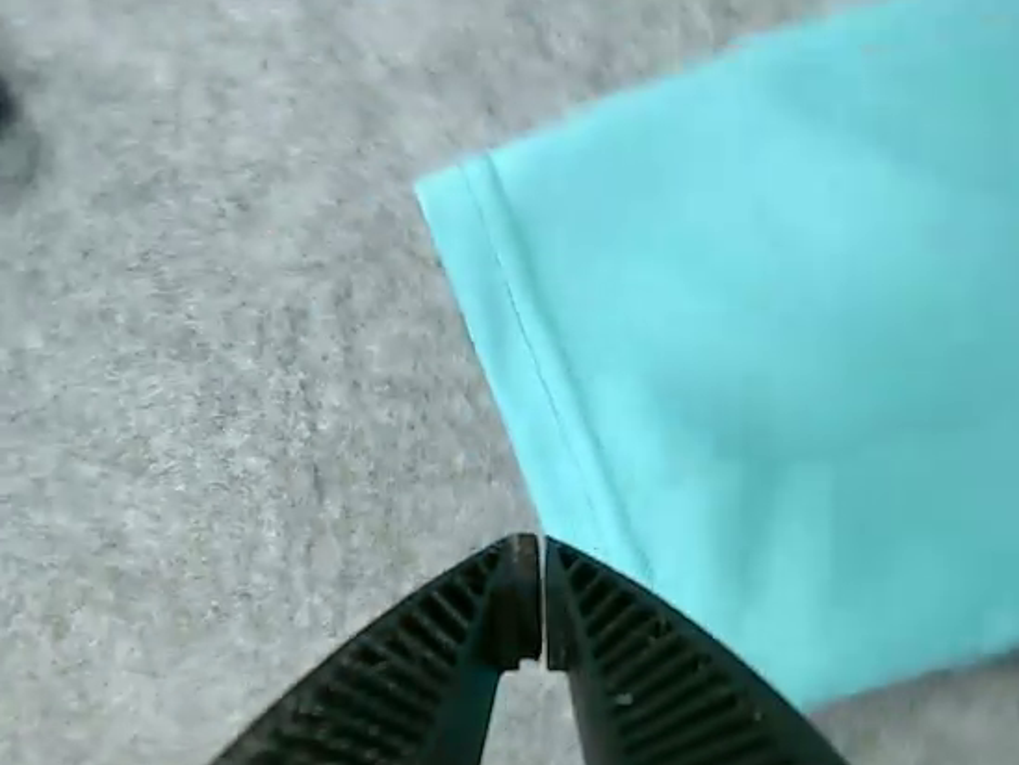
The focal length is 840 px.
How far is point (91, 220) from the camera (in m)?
0.220
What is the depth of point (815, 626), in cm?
19.2
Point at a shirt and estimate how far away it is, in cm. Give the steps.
Position in the image: (836, 355)
Edge pixels: (785, 29), (958, 663)
Apparent size = √((958 - 785)² + (663 - 29)²) = 657 px
Real size ≈ 15.2 cm
Depth = focal length · real size / apparent size = 840 · 15.2 / 657 = 19.4 cm
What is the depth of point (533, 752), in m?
0.198
